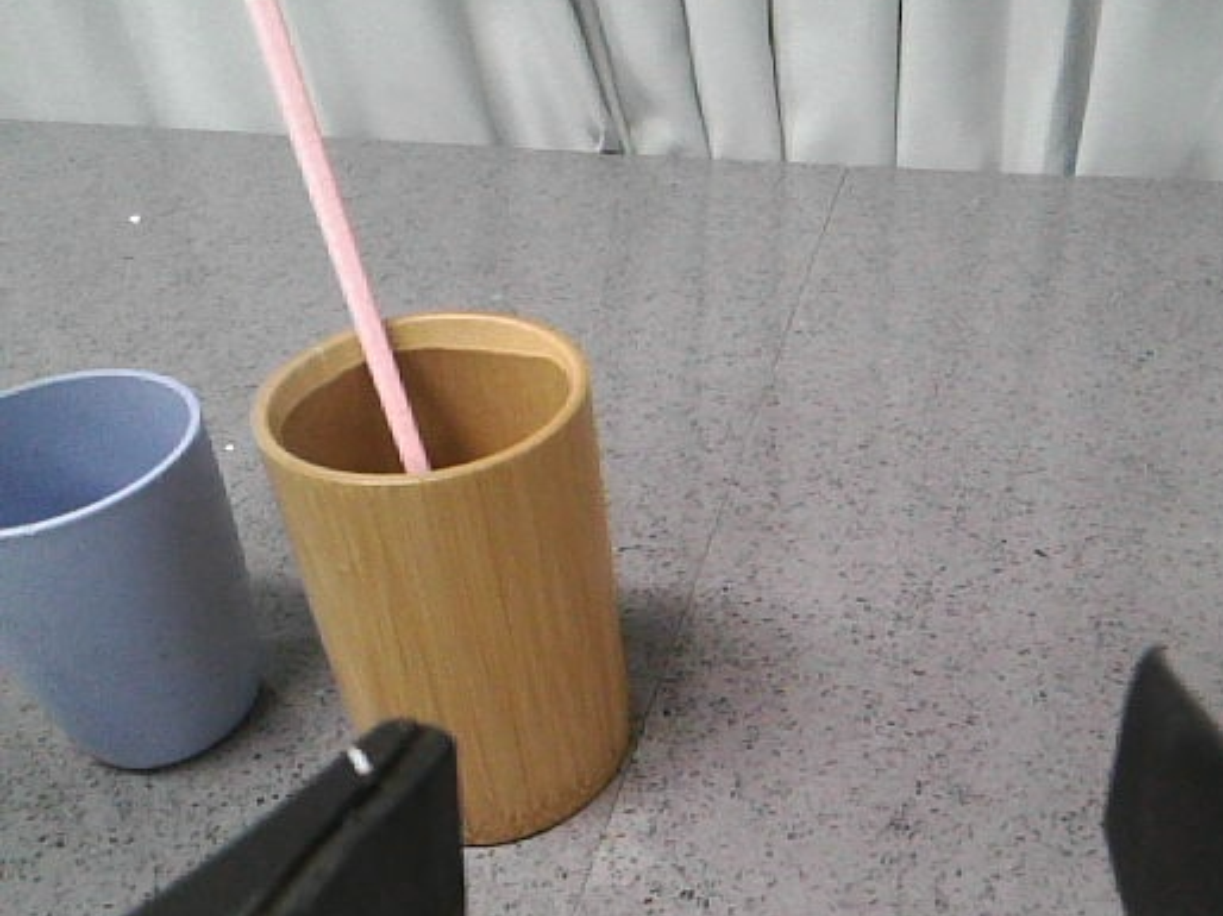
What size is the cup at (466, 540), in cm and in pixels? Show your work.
Real size ≈ 14.9 cm
Edge pixels: (395, 320), (557, 820)
Apparent size = √((557 − 395)² + (820 − 320)²) = 526 px
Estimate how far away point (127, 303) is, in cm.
61.6
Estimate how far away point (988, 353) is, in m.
0.552
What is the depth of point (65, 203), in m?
0.721
